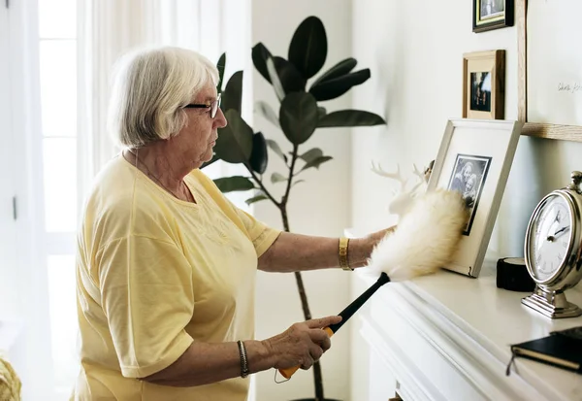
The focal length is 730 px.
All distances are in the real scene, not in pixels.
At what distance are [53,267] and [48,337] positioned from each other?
31 centimetres

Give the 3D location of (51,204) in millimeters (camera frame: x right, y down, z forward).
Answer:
(-1047, 17, 3184)

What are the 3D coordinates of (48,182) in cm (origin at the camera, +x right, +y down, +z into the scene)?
(-106, -8, 317)

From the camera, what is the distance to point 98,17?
2.90 metres

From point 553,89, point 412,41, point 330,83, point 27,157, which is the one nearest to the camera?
point 553,89

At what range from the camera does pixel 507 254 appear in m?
1.51

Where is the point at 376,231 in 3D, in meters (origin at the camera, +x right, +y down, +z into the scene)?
(0.21, 0.08, 1.82)

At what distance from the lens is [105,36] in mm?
2914

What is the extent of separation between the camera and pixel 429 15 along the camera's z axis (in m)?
1.98

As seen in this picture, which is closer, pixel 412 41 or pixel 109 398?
pixel 109 398

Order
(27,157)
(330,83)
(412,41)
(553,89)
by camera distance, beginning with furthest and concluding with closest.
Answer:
(27,157) → (330,83) → (412,41) → (553,89)

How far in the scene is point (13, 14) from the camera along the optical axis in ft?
9.86

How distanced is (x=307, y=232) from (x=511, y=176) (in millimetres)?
1661

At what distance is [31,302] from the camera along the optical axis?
318 cm

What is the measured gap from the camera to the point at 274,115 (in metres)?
2.72

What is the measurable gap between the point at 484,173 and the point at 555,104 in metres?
0.19

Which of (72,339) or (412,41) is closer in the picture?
(412,41)

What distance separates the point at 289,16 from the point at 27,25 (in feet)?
3.59

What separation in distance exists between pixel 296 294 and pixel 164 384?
1736 millimetres

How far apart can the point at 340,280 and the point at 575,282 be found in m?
2.06

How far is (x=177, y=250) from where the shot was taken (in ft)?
4.65

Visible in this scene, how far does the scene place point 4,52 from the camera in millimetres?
3014

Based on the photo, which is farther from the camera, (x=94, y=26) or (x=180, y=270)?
(x=94, y=26)
